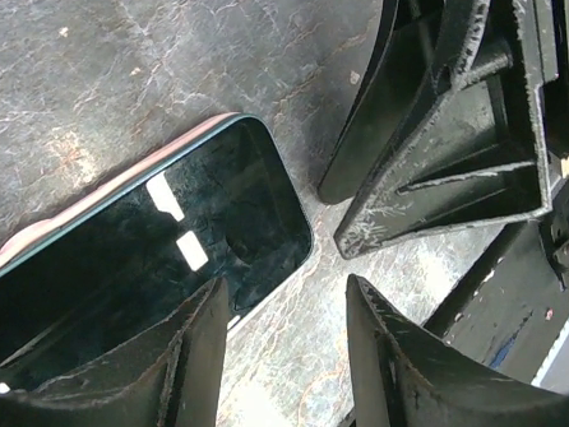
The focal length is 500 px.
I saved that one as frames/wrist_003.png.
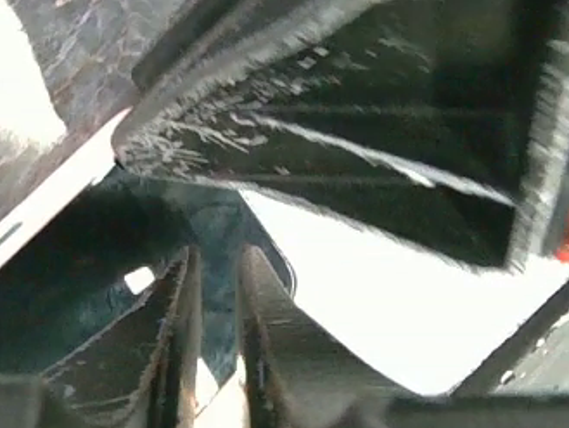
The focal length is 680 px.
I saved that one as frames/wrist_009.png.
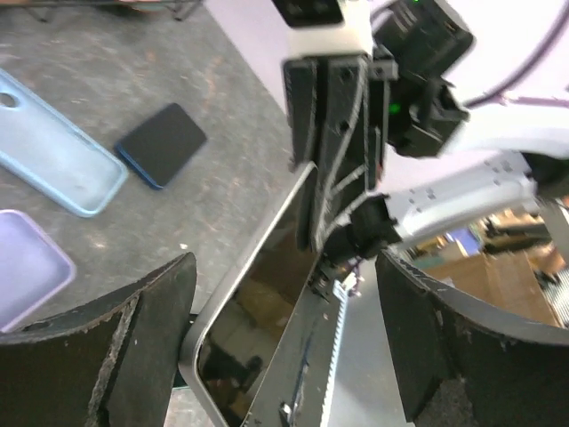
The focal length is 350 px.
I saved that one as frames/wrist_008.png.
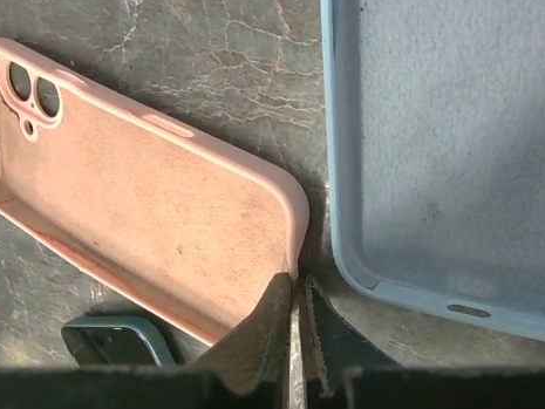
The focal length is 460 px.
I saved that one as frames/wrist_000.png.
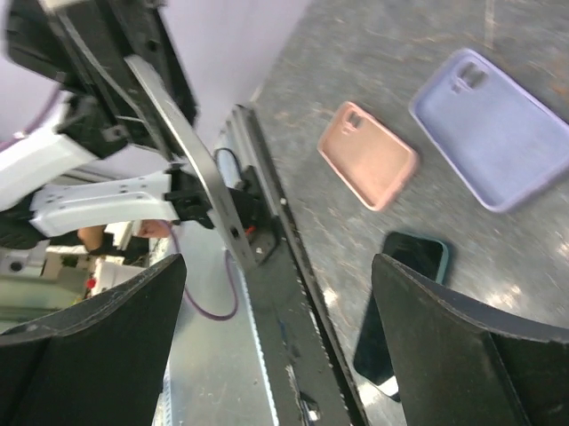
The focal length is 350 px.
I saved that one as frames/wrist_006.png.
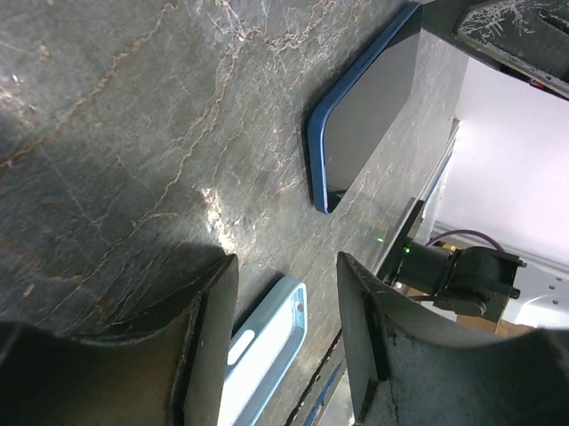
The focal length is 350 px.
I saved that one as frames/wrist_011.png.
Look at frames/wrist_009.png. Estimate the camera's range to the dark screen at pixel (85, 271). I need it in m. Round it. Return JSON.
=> {"result_m": 0.16}
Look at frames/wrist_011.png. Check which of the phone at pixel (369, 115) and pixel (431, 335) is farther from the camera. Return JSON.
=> {"result": "phone at pixel (369, 115)"}
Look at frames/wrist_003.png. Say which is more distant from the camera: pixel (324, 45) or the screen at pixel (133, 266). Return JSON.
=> {"result": "pixel (324, 45)"}
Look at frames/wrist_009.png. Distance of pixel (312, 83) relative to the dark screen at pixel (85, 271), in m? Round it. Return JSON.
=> {"result_m": 0.08}
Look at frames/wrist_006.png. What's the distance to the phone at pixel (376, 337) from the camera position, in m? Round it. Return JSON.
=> {"result_m": 0.33}
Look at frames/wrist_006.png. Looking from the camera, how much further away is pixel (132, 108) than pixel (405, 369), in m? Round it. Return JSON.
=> {"result_m": 0.13}
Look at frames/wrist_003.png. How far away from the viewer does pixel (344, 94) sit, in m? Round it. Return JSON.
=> {"result_m": 0.25}
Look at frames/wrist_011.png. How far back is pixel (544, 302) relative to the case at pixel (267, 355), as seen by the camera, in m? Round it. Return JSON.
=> {"result_m": 0.18}
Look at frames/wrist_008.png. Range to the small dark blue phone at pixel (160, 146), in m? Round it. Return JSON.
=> {"result_m": 0.43}
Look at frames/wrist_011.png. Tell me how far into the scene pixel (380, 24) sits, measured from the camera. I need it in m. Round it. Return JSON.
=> {"result_m": 0.20}
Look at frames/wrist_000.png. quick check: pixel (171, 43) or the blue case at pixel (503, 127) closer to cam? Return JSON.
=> {"result": "blue case at pixel (503, 127)"}
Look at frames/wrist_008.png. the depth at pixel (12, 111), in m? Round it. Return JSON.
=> {"result_m": 0.31}
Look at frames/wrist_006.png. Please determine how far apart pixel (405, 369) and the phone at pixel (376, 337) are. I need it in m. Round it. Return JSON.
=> {"result_m": 0.24}
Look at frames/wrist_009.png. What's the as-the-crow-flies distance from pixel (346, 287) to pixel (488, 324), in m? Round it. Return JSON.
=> {"result_m": 0.09}
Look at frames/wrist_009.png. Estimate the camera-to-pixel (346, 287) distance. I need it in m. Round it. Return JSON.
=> {"result_m": 0.22}
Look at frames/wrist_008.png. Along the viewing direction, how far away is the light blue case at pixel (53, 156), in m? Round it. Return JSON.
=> {"result_m": 0.32}
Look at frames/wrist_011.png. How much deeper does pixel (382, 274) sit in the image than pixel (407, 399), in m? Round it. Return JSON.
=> {"result_m": 0.39}
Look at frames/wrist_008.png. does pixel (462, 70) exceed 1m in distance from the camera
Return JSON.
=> {"result": false}
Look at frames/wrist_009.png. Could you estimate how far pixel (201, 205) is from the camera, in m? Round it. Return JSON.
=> {"result_m": 0.17}
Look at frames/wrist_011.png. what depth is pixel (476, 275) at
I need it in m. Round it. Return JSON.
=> {"result_m": 0.42}
